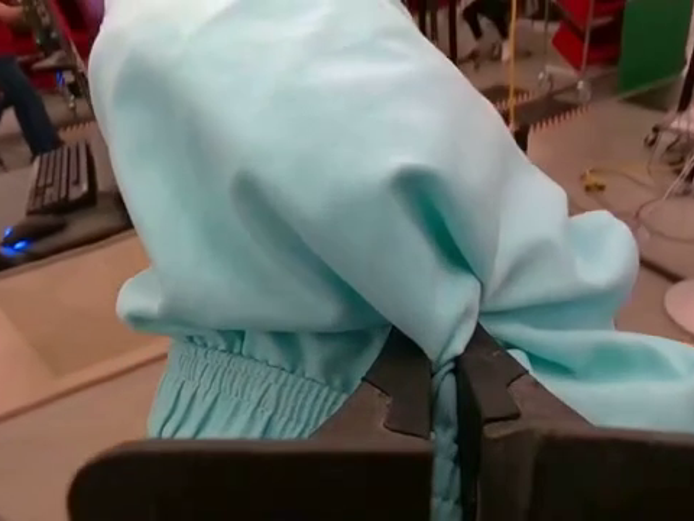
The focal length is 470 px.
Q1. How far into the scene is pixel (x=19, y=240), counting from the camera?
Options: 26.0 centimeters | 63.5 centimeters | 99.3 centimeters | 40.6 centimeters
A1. 99.3 centimeters

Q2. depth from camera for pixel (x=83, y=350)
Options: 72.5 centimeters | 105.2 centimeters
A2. 72.5 centimeters

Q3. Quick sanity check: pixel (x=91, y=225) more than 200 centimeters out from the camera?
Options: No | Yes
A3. No

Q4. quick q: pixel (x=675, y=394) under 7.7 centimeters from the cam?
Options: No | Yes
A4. No

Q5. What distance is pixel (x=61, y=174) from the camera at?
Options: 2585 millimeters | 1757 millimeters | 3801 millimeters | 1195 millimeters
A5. 1195 millimeters

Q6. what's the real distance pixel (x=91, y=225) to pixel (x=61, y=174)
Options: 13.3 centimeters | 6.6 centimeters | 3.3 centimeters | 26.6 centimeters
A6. 26.6 centimeters

